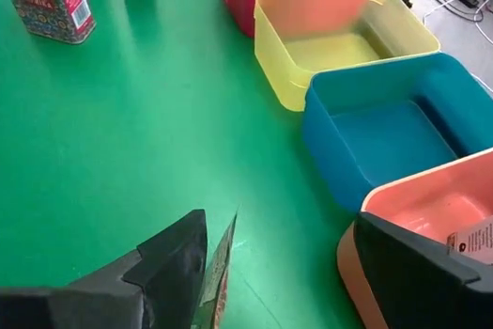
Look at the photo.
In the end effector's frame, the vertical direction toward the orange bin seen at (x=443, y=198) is down.
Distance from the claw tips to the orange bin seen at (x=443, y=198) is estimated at 0.267 meters.
